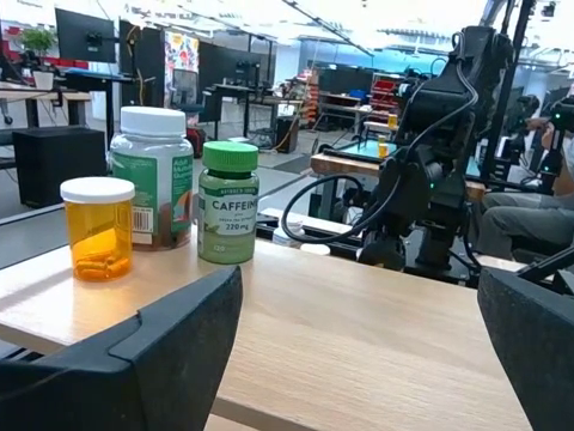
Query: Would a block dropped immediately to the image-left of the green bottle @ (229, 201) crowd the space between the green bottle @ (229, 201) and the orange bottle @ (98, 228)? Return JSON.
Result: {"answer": "yes"}
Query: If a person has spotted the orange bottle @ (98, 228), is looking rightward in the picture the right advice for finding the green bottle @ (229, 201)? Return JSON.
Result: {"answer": "yes"}
